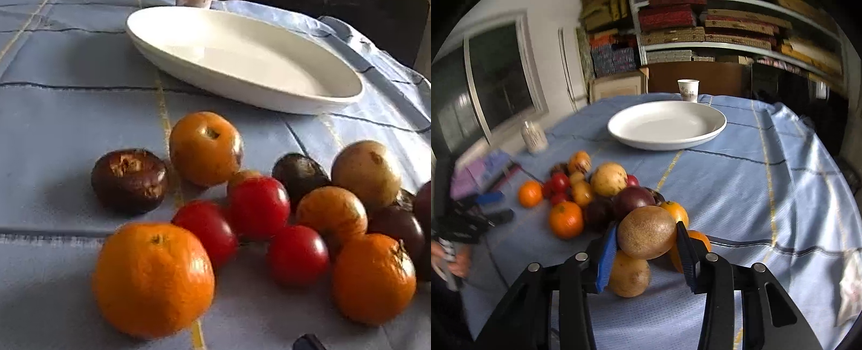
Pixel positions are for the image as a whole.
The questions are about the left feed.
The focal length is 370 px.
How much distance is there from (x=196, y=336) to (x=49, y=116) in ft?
0.623

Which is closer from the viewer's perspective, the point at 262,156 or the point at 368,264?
the point at 368,264

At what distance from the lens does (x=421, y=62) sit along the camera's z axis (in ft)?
5.184

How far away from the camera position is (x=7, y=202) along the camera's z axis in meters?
0.176

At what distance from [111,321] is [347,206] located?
133 mm

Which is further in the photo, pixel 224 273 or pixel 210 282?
pixel 224 273

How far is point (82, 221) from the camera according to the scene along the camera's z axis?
17.9 centimetres

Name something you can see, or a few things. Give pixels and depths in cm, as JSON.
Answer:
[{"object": "blue tablecloth", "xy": [35, 152], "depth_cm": 21.4}, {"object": "big orange", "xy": [153, 279], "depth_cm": 12.2}]

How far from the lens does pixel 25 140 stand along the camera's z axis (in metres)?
0.222

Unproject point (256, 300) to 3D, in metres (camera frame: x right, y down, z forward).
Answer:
(0.020, 0.057, 0.166)

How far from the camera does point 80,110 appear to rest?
0.867 ft

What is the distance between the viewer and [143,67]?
34.7cm

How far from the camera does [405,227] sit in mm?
196

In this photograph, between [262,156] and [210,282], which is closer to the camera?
[210,282]

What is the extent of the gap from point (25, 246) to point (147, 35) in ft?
0.933

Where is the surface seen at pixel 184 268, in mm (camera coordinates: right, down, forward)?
(-11, 33, 128)

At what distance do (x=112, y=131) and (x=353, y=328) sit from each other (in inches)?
7.65

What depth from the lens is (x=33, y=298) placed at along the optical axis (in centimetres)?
13.6
